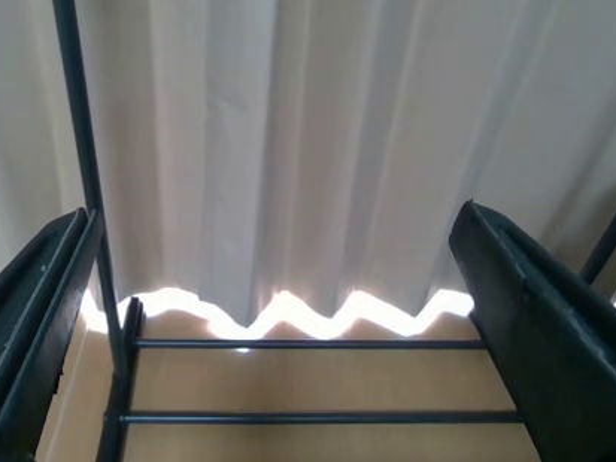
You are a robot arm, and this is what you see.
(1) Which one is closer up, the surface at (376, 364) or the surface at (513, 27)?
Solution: The surface at (513, 27).
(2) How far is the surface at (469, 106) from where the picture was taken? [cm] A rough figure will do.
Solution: 78 centimetres.
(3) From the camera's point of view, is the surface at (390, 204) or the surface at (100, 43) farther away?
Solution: The surface at (390, 204).
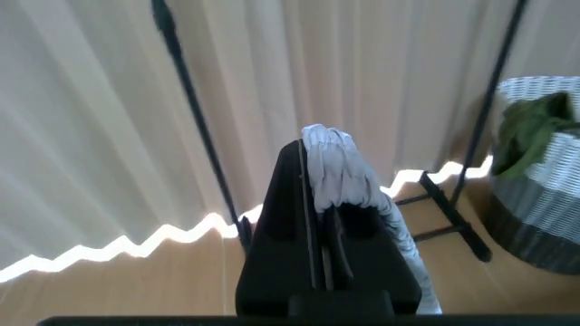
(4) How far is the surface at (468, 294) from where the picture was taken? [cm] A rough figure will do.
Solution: 85 centimetres.
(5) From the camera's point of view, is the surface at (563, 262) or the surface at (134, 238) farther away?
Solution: The surface at (134, 238).
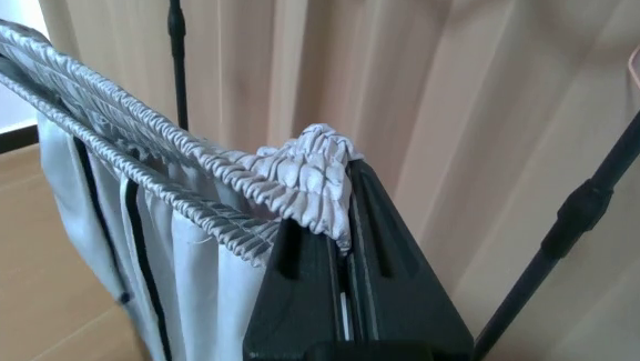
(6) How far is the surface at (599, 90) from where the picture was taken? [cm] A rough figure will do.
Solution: 46 centimetres.
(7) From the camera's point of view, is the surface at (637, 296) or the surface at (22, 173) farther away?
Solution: The surface at (22, 173).
